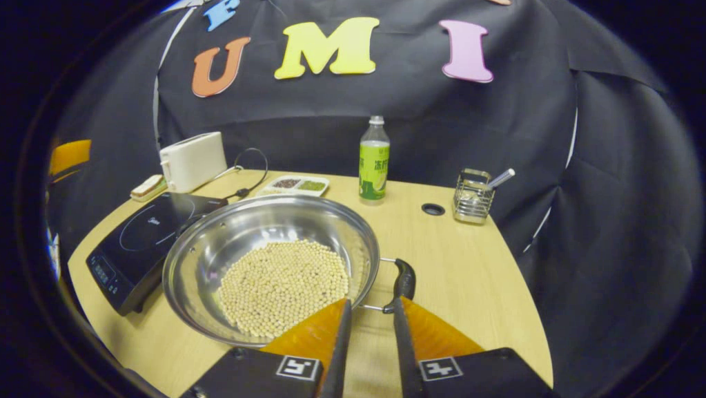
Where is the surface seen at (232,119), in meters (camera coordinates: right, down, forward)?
(-0.491, -0.368, 0.753)

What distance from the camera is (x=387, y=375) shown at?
0.151 metres

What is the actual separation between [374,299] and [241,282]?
0.581 feet

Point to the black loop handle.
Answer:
(404,280)

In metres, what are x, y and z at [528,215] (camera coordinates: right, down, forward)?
(0.737, 0.062, 0.721)

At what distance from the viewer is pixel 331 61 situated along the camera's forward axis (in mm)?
623

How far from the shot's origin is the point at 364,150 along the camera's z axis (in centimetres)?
46.0

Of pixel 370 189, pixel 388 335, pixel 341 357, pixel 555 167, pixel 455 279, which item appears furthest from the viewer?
pixel 555 167

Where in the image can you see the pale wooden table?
(467,265)

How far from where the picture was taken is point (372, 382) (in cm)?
14.4

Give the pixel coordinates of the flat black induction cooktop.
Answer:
(143, 234)

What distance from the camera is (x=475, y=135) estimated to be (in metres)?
0.645

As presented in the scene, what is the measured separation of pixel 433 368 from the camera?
0.173 ft

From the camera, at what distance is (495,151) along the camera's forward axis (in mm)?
651

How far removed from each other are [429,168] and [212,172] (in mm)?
757

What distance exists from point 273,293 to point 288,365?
20.4cm

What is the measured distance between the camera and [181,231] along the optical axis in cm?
29.7

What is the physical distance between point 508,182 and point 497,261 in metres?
0.538

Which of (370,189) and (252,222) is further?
(370,189)

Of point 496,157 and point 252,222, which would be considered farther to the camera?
point 496,157
